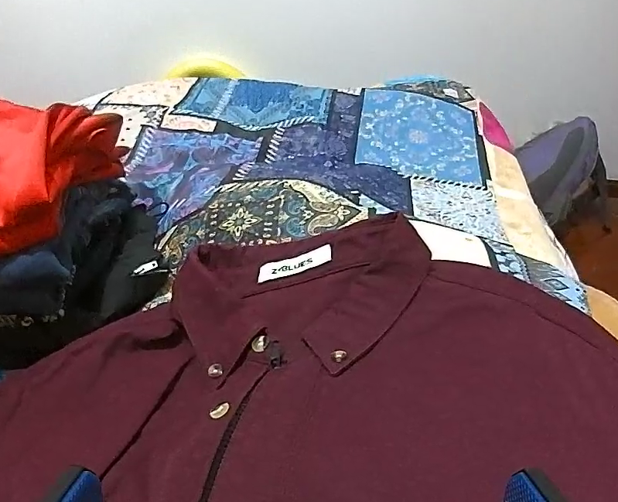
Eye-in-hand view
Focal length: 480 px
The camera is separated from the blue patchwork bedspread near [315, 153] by 67.2 centimetres.
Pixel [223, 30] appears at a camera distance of 134.8 centimetres.
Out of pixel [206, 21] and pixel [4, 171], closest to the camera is pixel [4, 171].
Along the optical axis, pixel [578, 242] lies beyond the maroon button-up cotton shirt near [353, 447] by 119.7 centimetres.
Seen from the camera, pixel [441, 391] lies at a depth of 24.4 centimetres.
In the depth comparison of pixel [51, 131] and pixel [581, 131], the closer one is pixel [51, 131].
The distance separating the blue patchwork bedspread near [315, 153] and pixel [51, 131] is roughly 38.5 centimetres.
